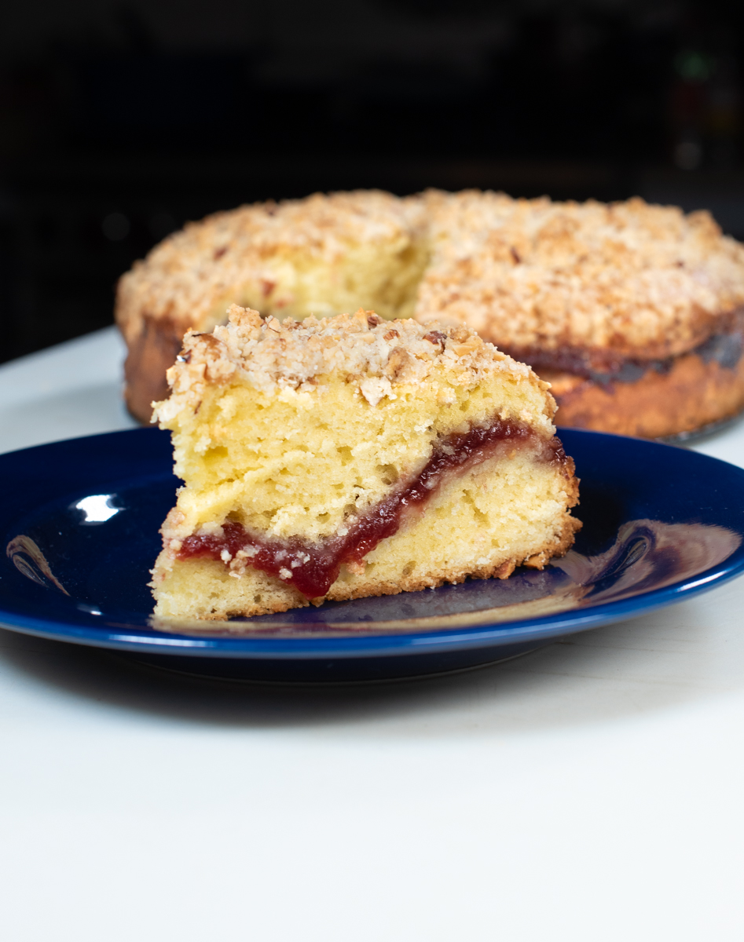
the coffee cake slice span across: 7.0cm.
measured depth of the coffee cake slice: 43.7cm.
